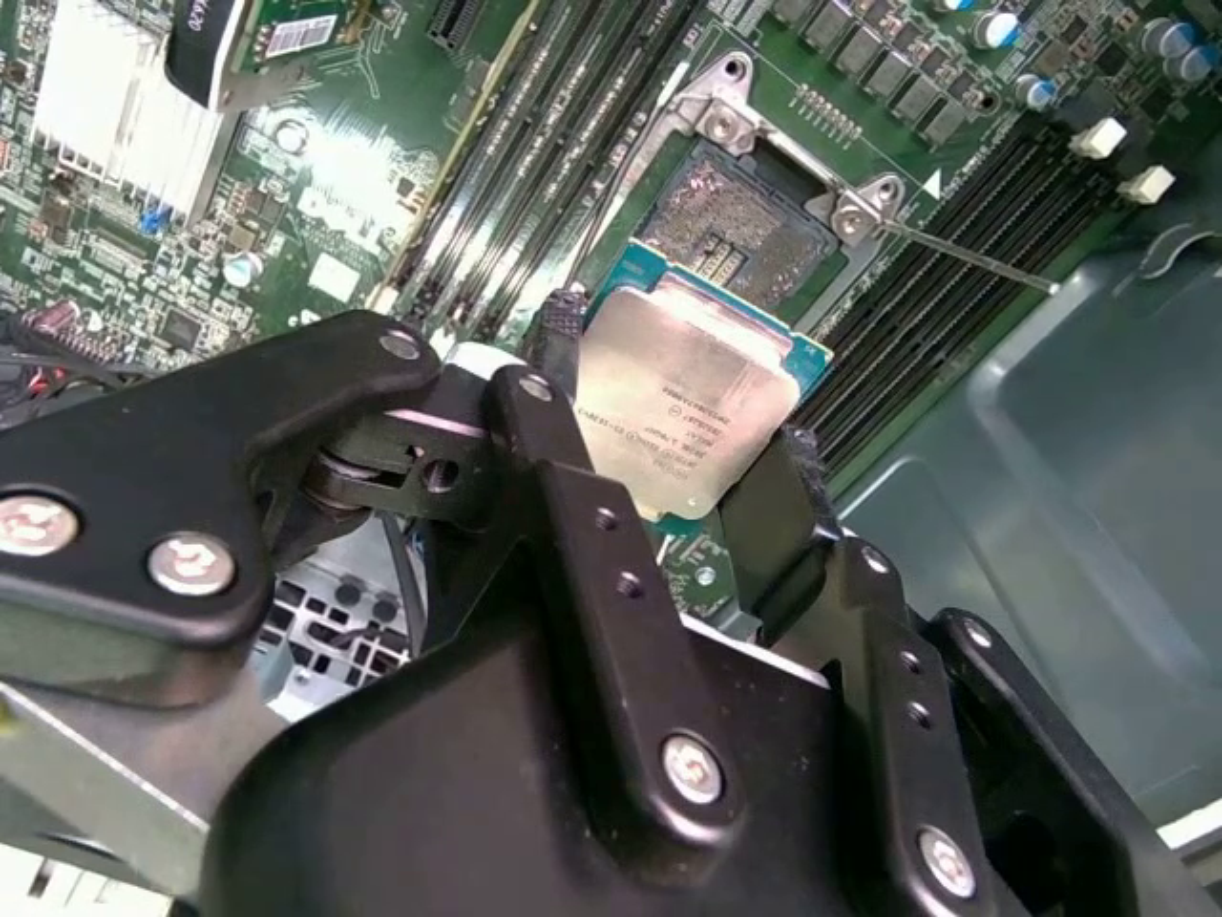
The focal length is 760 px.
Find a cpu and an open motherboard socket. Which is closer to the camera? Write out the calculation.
Cpu: at (688, 400), depth: about 14.3 cm
Open motherboard socket: at (736, 214), depth: about 21.9 cm
Depths: 14.3 < 21.9
Closer: cpu
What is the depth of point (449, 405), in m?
0.106
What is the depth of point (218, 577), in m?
0.061
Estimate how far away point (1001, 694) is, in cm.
10.2
